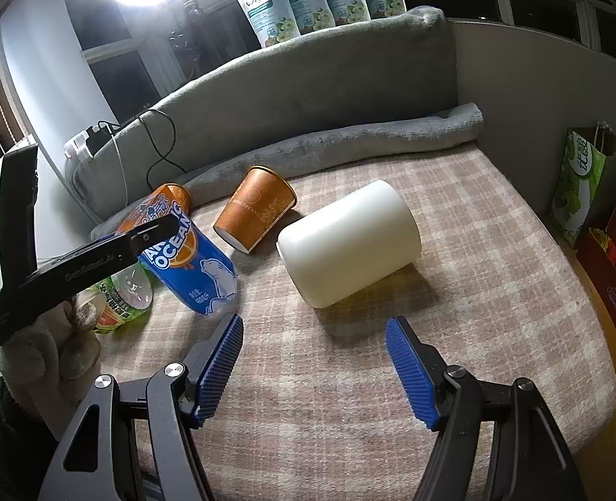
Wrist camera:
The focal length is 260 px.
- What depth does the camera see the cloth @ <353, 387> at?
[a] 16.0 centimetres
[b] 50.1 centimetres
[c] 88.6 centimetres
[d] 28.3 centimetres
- a
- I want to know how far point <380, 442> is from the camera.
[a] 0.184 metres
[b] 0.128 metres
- b
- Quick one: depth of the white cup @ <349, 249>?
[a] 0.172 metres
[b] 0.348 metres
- a
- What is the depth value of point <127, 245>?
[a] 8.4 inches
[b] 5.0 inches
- b
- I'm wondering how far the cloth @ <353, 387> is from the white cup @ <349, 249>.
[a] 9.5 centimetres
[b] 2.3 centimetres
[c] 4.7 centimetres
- a
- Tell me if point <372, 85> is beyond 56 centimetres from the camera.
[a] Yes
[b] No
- b
